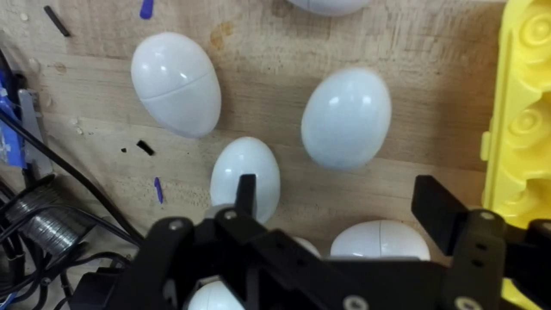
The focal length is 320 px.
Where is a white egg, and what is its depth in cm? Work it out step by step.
Location: (347, 115)
Endpoints: (307, 103), (386, 132)
Span in the image = √((386 - 307)² + (132 - 103)²) = 84 px
Actual span ≈ 4.1 cm
Depth = focal length · actual span / span in the image = 320 · 4.1 / 84 = 15.6 cm
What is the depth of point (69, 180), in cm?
27.3
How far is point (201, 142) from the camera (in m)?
0.228
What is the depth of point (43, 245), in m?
0.250
